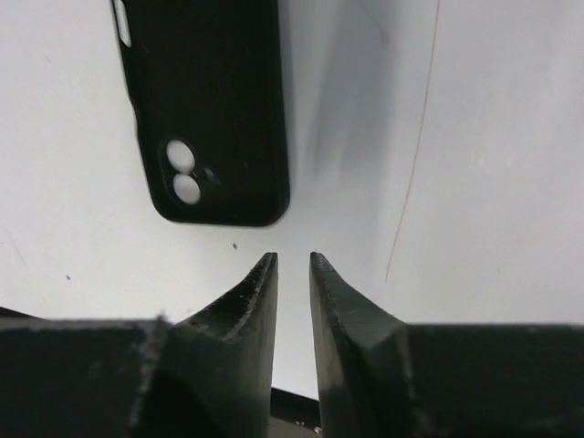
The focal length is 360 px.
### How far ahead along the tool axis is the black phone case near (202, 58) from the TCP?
7.9 cm

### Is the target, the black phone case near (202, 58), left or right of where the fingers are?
Left

